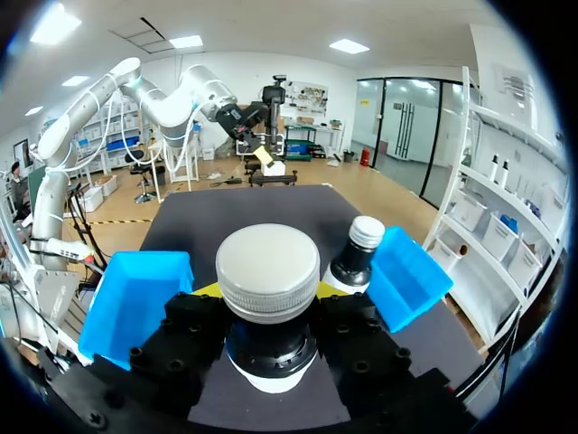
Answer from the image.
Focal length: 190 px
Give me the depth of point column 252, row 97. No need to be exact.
146 in
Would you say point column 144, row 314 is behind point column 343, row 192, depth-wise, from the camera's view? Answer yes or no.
no
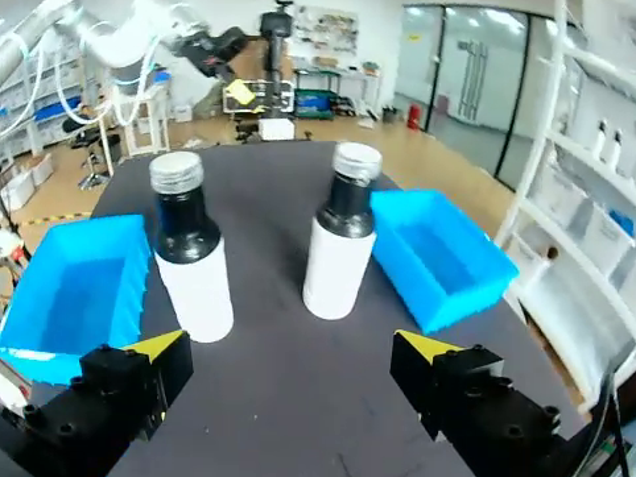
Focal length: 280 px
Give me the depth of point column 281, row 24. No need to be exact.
76 in
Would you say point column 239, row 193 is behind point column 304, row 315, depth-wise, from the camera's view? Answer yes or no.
yes
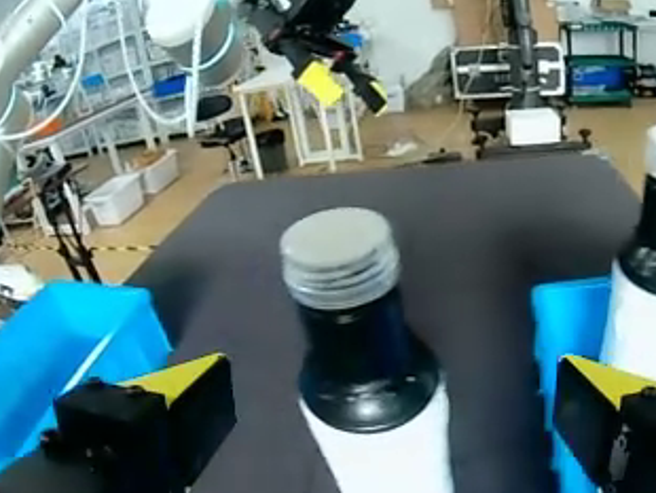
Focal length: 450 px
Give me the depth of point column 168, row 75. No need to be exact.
180 in
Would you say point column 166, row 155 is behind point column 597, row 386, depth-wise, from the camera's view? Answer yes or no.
yes
